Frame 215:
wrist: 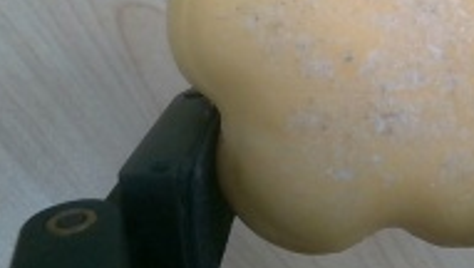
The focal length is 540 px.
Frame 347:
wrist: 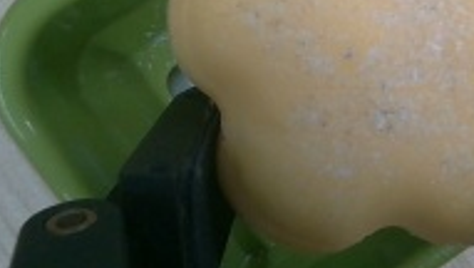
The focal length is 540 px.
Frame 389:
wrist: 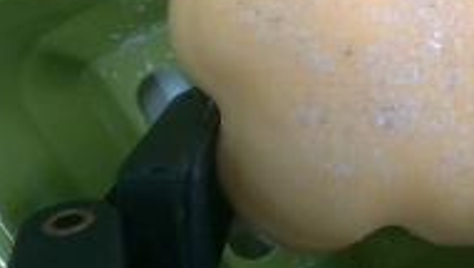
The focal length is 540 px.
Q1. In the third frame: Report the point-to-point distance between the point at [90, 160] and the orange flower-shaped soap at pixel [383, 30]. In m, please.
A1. Around 0.065 m

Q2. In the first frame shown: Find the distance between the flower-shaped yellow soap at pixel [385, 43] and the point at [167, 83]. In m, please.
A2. Around 0.084 m

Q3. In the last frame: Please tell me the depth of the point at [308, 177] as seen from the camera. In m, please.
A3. Around 0.065 m

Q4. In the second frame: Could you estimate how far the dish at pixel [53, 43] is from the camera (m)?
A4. Around 0.113 m

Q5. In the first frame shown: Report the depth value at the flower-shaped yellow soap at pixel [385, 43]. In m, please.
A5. Around 0.067 m

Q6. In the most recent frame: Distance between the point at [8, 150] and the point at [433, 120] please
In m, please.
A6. Around 0.064 m

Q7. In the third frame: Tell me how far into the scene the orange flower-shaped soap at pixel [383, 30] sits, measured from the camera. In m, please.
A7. Around 0.059 m

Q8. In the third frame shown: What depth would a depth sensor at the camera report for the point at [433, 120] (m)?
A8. Around 0.061 m

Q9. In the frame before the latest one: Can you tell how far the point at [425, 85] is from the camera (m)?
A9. Around 0.061 m

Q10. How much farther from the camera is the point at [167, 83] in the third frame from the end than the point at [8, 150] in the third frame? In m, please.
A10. 0.053 m

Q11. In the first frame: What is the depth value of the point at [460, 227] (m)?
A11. Around 0.073 m

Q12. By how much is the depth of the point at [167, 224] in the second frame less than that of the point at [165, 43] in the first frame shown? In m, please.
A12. 0.075 m

